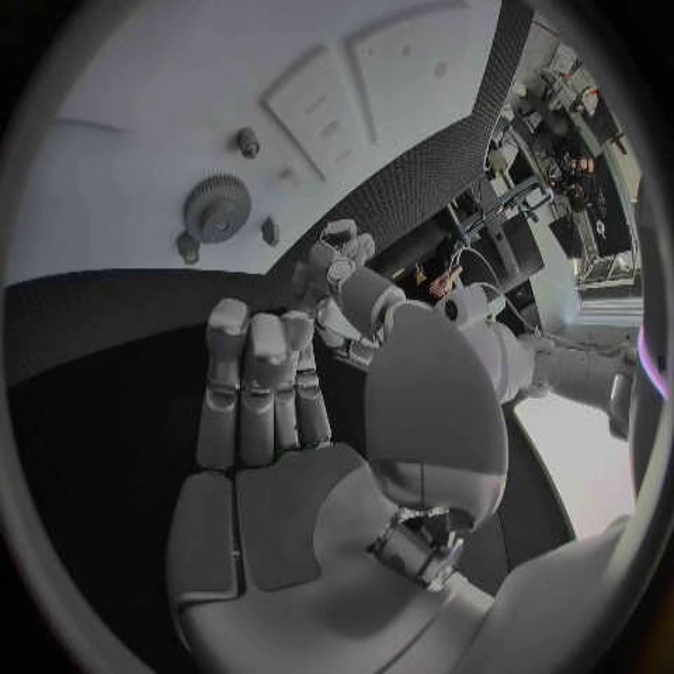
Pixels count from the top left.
Of the surface at <243, 291> and the surface at <202, 263>, the one in front from the camera's view is the surface at <202, 263>.
Seen from the camera, the surface at <270, 239> lies at a depth of 19.4 cm.
Out of the surface at <257, 277> and the surface at <304, 200>, the one further from the camera is the surface at <257, 277>.
